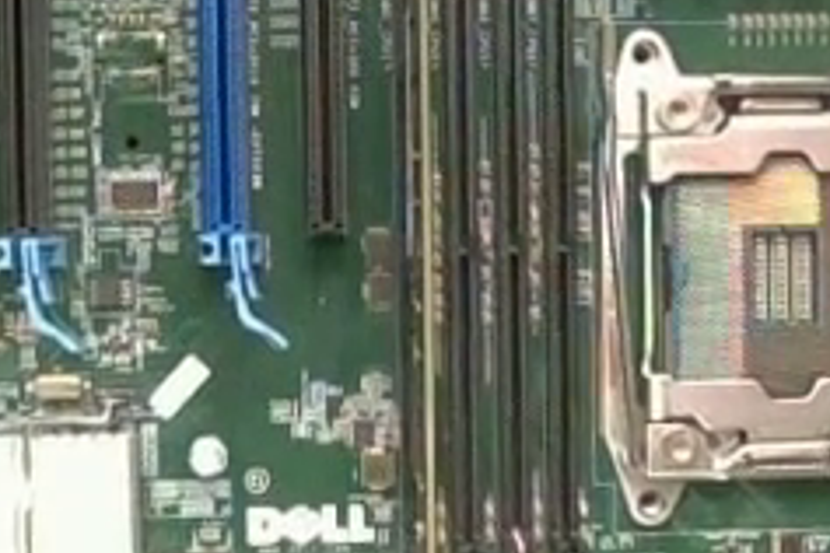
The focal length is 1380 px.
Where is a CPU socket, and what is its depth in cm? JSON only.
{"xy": [779, 229], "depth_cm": 29.1}
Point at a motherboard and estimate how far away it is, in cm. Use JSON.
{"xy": [481, 257], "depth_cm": 28.9}
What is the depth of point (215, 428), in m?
0.29
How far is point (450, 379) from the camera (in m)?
0.29
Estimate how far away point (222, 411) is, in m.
0.29
